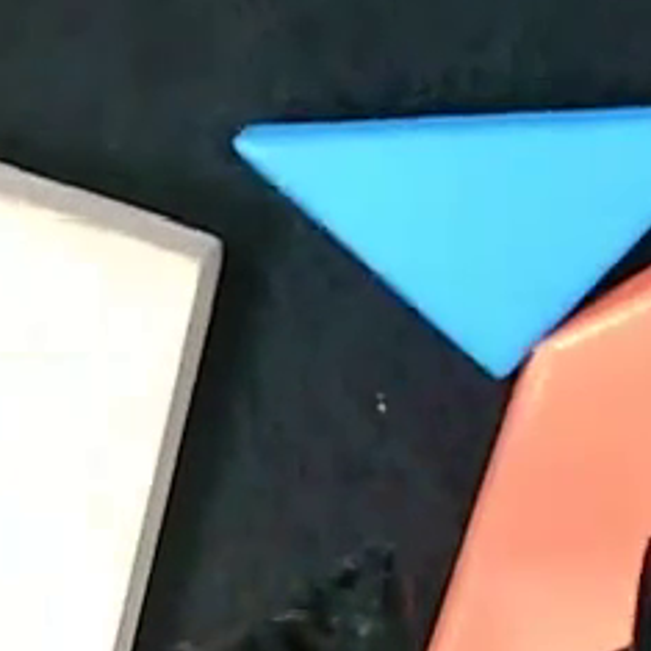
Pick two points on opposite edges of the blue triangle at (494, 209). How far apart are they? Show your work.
Physical span ≈ 2.6 cm
Edges: (491, 115), (502, 375)
Apparent span = √((502 - 491)² + (375 - 115)²) = 260 px
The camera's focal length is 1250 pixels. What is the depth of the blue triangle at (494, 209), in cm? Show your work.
Depth = focal length × physical span / apparent span = 1250 × 2.6 / 260 = 12.5 cm
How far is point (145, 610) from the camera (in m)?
0.15
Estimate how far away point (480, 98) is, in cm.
12.3
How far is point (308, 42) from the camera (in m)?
0.12
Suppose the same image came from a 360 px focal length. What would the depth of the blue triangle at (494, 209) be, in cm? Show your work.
Depth = focal length × physical span / apparent span = 360 × 2.6 / 260 = 3.6 cm
